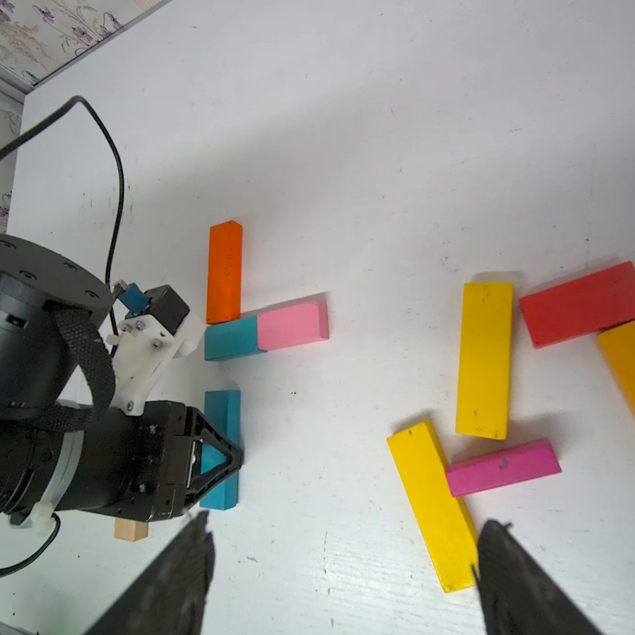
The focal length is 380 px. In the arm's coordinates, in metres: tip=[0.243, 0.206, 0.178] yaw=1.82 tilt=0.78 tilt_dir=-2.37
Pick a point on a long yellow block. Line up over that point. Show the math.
Long yellow block: at (432, 503)
Going straight down, the gripper lands at: (455, 461)
Error right in the image ≈ -0.015 m
Error up in the image ≈ -0.024 m
Image right, in the arm's axes = (cos(yaw), sin(yaw)) = (cos(1.82), sin(1.82)) = (-0.247, 0.969)
Image up, in the arm's axes = (-sin(yaw), cos(yaw)) = (-0.969, -0.247)
Move = error right * image right + error up * image up = -0.015 * (-0.247, 0.969) + (-0.024) * (-0.969, -0.247) = (0.027, -0.009) m
New position = tip + move = (0.243, 0.206) + (0.027, -0.009) = (0.270, 0.197) m
Distance to move = sqrt(0.027^2 + (-0.009)^2) = 0.028 m
Lined up before the move (within 0.02 m)? 0.028 >= 0.02, so no
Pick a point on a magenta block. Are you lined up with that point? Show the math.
Magenta block: at (502, 465)
Going straight down, the gripper lands at: (455, 461)
Error right in the image ≈ 0.027 m
Error up in the image ≈ 0.001 m
Image right, in the arm's axes = (cos(yaw), sin(yaw)) = (cos(1.82), sin(1.82)) = (-0.247, 0.969)
Image up, in the arm's axes = (-sin(yaw), cos(yaw)) = (-0.969, -0.247)
Move = error right * image right + error up * image up = 0.027 * (-0.247, 0.969) + 0.001 * (-0.969, -0.247) = (-0.008, 0.026) m
New position = tip + move = (0.243, 0.206) + (-0.008, 0.026) = (0.235, 0.232) m
Distance to move = sqrt((-0.008)^2 + 0.026^2) = 0.027 m
Lined up (within 0.02 m)? 0.027 >= 0.02, so no
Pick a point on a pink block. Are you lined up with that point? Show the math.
Pink block: at (293, 325)
Going straight down, the gripper lands at: (455, 461)
Error right in the image ≈ -0.118 m
Error up in the image ≈ 0.089 m
Image right, in the arm's axes = (cos(yaw), sin(yaw)) = (cos(1.82), sin(1.82)) = (-0.247, 0.969)
Image up, in the arm's axes = (-sin(yaw), cos(yaw)) = (-0.969, -0.247)
Move = error right * image right + error up * image up = -0.118 * (-0.247, 0.969) + 0.089 * (-0.969, -0.247) = (-0.057, -0.136) m
New position = tip + move = (0.243, 0.206) + (-0.057, -0.136) = (0.186, 0.070) m
Distance to move = sqrt((-0.057)^2 + (-0.136)^2) = 0.147 m
Lined up (within 0.02 m)? 0.147 >= 0.02, so no
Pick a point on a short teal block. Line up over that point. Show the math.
Short teal block: at (232, 339)
Going straight down, the gripper lands at: (455, 461)
Error right in the image ≈ -0.179 m
Error up in the image ≈ 0.082 m
Image right, in the arm's axes = (cos(yaw), sin(yaw)) = (cos(1.82), sin(1.82)) = (-0.247, 0.969)
Image up, in the arm's axes = (-sin(yaw), cos(yaw)) = (-0.969, -0.247)
Move = error right * image right + error up * image up = -0.179 * (-0.247, 0.969) + 0.082 * (-0.969, -0.247) = (-0.035, -0.194) m
New position = tip + move = (0.243, 0.206) + (-0.035, -0.194) = (0.208, 0.012) m
Distance to move = sqrt((-0.035)^2 + (-0.194)^2) = 0.197 m
Lined up before the move (within 0.02 m)? 0.197 >= 0.02, so no
